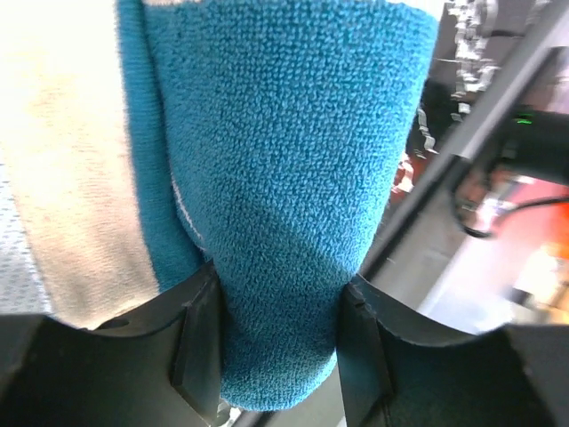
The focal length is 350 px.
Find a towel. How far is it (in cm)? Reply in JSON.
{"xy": [180, 133], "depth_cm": 9.5}
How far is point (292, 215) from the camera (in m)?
0.09
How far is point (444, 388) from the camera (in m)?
0.05
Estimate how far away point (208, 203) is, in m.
0.10
